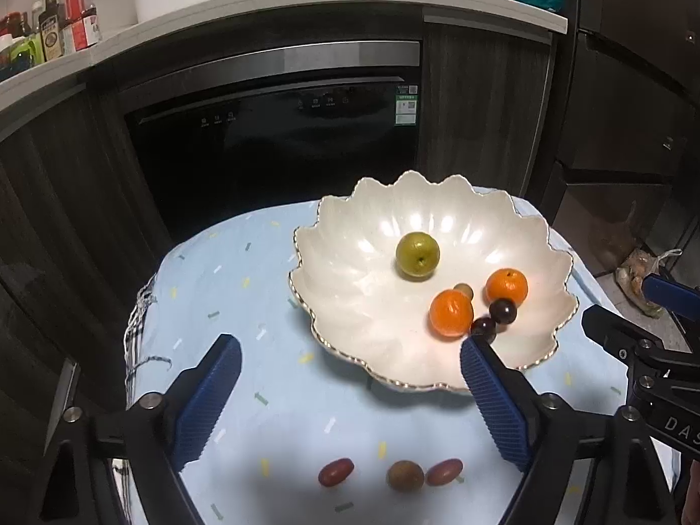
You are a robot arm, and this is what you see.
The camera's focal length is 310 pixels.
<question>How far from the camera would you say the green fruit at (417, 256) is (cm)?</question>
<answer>31.4 cm</answer>
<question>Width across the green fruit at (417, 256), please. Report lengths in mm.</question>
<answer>46 mm</answer>
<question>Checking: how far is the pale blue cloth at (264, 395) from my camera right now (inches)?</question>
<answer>9.8 in</answer>
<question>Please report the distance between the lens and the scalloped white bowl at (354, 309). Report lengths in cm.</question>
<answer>31.0 cm</answer>
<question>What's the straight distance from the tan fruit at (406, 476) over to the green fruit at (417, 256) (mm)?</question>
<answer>210 mm</answer>
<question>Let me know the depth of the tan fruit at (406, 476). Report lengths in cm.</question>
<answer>17.8 cm</answer>
